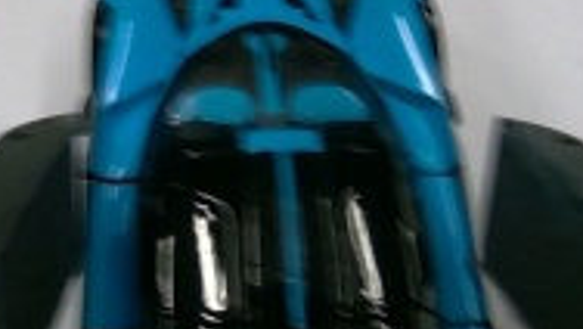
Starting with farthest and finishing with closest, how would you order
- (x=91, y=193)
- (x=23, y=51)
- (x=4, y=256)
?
(x=23, y=51), (x=91, y=193), (x=4, y=256)

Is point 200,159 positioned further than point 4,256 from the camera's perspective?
Yes

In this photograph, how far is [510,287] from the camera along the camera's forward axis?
0.306 ft

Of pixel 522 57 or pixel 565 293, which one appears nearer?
pixel 565 293

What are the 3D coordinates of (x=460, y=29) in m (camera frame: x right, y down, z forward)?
(0.038, -0.031, 0.157)

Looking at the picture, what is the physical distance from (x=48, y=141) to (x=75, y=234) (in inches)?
0.50

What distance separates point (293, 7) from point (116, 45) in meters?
0.028

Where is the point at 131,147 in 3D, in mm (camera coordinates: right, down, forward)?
(-22, -2, 89)

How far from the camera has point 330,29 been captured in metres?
0.101

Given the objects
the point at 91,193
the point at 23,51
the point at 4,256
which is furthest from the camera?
the point at 23,51

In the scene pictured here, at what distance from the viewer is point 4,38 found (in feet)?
0.480

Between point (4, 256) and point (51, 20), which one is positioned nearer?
point (4, 256)

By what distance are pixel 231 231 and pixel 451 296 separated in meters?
0.028

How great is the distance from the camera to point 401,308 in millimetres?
84

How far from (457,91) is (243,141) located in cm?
7.4

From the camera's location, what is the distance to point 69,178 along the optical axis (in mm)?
85

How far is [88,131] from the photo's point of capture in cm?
9.1

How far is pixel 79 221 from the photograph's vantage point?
8.7cm

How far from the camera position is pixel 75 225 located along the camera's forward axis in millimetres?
86

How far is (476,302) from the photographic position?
3.39 inches

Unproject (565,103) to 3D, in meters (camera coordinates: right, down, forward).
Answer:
(0.058, -0.013, 0.150)

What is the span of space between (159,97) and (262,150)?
0.017 meters
